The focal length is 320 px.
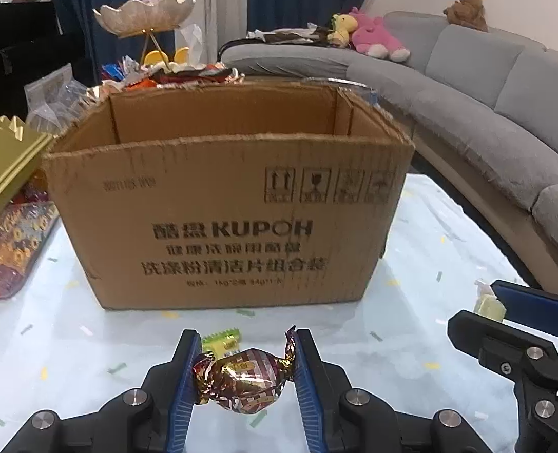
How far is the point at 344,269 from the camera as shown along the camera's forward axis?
0.779ft

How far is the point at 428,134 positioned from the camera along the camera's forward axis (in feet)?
3.764

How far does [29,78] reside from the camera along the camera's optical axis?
1.225 metres

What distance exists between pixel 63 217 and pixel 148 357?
121 millimetres

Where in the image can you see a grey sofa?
[531, 125]

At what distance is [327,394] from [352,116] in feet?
0.817

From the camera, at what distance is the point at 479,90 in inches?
53.92

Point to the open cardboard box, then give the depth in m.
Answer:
(228,218), 0.192 m

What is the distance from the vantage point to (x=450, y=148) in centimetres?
102.3

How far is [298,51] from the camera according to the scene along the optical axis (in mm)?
1723

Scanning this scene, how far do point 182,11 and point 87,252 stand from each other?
1.603ft

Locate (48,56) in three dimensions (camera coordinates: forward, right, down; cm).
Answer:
(137.6, -138.6, -113.4)

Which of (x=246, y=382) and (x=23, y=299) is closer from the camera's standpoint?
(x=246, y=382)

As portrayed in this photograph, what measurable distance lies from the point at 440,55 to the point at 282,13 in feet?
4.241

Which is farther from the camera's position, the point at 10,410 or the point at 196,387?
the point at 10,410

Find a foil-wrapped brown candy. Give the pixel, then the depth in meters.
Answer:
(244, 385), 0.094 meters

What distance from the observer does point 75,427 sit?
0.058 meters

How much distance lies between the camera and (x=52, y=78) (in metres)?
0.410

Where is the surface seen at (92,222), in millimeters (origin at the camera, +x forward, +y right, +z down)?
(179, -120, -5)

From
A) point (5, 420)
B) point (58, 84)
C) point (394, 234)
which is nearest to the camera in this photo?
point (5, 420)
